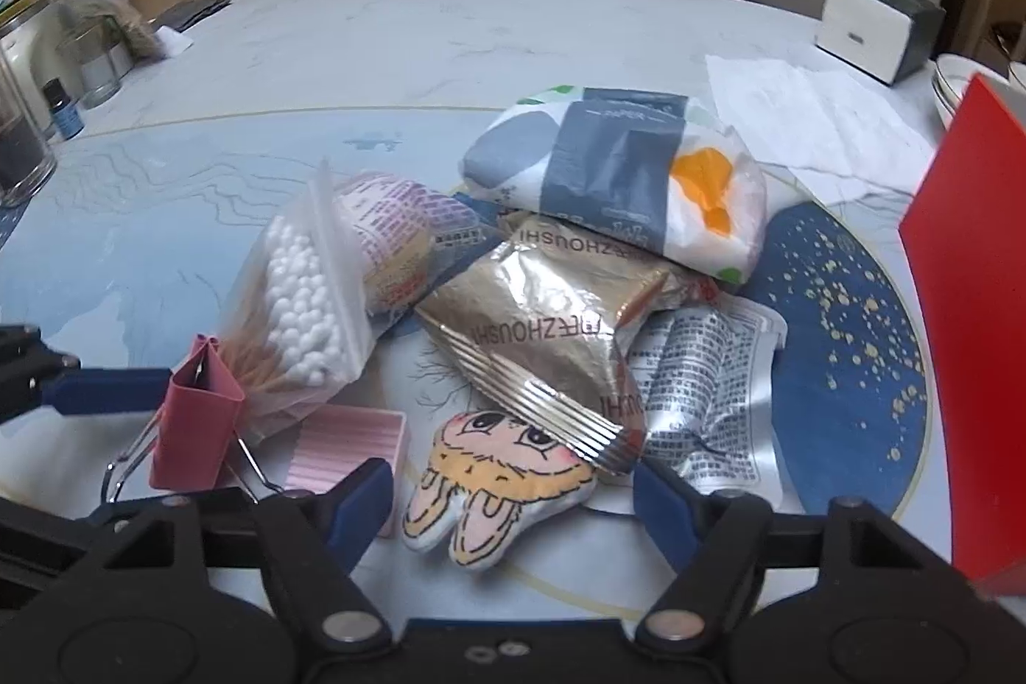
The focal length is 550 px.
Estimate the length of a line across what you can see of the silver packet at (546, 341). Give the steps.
True size ≈ 6.7 cm
Edges: (513, 412), (599, 234)
Apparent size = sqrt((599 - 513)^2 + (412 - 234)^2) = 198 px
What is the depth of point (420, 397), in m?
0.199
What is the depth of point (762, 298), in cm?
22.4
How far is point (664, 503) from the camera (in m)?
0.109
